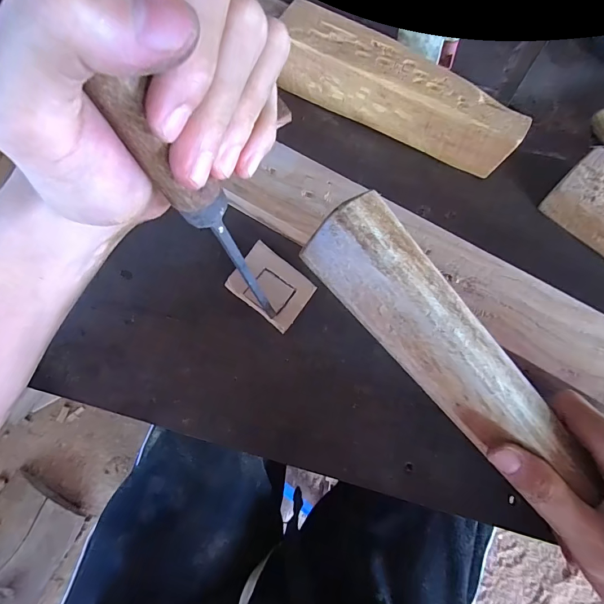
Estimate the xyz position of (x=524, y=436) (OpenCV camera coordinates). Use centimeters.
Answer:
(11.6, 7.0, 19.8)

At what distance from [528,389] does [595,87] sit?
0.305 m

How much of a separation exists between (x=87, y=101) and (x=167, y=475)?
36.2cm

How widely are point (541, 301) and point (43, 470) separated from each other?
1.122 m

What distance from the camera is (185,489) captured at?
366 millimetres

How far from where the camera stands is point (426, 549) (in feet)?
1.197

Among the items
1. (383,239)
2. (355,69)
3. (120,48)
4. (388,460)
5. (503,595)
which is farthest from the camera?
(503,595)

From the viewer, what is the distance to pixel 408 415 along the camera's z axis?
0.261 meters

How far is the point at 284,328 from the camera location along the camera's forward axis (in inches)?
10.90

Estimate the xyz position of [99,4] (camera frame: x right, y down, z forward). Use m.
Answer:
(-0.042, -0.061, 0.075)

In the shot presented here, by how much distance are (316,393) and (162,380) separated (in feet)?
0.368

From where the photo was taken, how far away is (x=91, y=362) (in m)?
0.270

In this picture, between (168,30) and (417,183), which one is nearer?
(168,30)

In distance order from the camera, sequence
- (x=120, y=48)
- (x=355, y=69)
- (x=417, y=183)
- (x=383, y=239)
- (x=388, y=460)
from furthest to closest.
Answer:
(x=417, y=183) > (x=355, y=69) > (x=388, y=460) > (x=383, y=239) > (x=120, y=48)

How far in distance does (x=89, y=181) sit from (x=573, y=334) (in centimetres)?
29.1

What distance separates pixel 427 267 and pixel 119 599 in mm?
388

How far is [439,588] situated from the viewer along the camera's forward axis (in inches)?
14.11

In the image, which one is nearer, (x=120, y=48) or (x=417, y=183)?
(x=120, y=48)

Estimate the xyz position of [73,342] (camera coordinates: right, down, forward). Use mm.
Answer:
(-170, 30, 274)

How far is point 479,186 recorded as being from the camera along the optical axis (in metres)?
0.312

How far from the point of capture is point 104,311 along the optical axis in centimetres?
28.3

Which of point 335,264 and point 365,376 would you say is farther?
point 365,376

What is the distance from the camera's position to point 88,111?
10.4 centimetres
